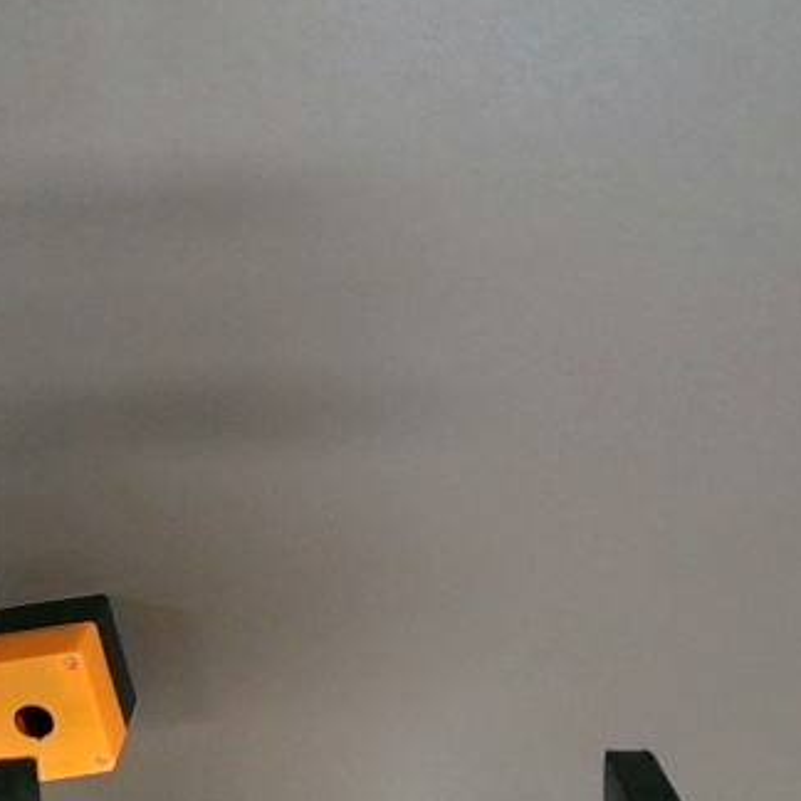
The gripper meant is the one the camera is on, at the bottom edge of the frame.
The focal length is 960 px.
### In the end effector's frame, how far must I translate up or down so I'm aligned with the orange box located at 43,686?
Down: 123 millimetres

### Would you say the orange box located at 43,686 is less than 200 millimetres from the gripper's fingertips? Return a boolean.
False

